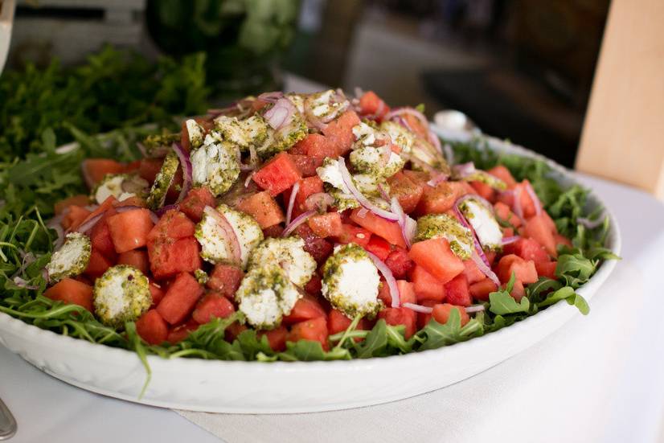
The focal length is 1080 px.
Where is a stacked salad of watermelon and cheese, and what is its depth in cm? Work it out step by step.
Pixel: (298, 227)
Edge pixels: (61, 239), (547, 215)
Span in the image = sqrt((547 - 61)**2 + (239 - 215)**2) = 487 px
Actual span ~ 31.1 cm
Depth = focal length * actual span / span in the image = 1080 * 31.1 / 487 = 69.0 cm
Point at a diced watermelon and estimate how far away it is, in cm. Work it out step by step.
Pixel: (379, 227)
Edge pixels: (352, 211), (405, 241)
Span in the image = sqrt((405 - 352)**2 + (241 - 211)**2) = 61 px
Actual span ~ 3.9 cm
Depth = focal length * actual span / span in the image = 1080 * 3.9 / 61 = 69.0 cm
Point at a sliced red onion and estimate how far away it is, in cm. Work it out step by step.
Pixel: (361, 196)
Edge pixels: (338, 160), (390, 220)
Span in the image = sqrt((390 - 338)**2 + (220 - 160)**2) = 79 px
Actual span ~ 5.1 cm
Depth = focal length * actual span / span in the image = 1080 * 5.1 / 79 = 69.7 cm
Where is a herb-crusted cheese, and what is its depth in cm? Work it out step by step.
Pixel: (351, 281)
Edge pixels: (340, 246), (362, 315)
Span in the image = sqrt((362 - 340)**2 + (315 - 246)**2) = 72 px
Actual span ~ 4.4 cm
Depth = focal length * actual span / span in the image = 1080 * 4.4 / 72 = 66.0 cm
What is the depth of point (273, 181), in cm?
68.8
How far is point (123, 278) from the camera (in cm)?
63.6
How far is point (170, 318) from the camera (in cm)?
63.6
